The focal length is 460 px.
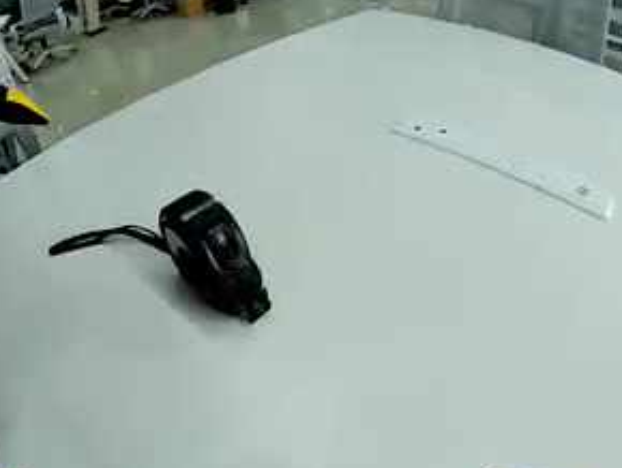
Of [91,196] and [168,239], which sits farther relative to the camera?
[91,196]

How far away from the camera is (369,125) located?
59.5cm

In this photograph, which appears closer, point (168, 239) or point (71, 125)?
point (168, 239)

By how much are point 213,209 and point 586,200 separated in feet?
1.339

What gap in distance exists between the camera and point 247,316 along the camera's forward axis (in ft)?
1.159

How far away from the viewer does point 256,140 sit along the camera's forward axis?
0.583 metres

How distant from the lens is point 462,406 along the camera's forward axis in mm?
288

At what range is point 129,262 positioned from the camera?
1.385 feet

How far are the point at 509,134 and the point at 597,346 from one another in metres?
0.339

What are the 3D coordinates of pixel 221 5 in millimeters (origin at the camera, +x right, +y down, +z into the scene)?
(-913, -2599, 4621)

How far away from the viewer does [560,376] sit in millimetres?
297

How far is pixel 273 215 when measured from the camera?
46.0cm

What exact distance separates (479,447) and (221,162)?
430 millimetres

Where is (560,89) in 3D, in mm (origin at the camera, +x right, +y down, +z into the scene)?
(448, -258, 692)

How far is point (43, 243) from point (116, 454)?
0.965 feet

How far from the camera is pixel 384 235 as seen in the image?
0.426 m

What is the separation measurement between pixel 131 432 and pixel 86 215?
300 mm

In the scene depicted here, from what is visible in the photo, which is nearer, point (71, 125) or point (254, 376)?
point (254, 376)

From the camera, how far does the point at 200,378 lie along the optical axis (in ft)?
1.038

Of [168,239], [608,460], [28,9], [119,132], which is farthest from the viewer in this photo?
[28,9]

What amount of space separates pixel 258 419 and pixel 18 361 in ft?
0.744

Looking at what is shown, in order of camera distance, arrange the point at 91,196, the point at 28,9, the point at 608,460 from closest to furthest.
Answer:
the point at 608,460, the point at 91,196, the point at 28,9

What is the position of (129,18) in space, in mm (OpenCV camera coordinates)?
(-2232, -2860, 5110)
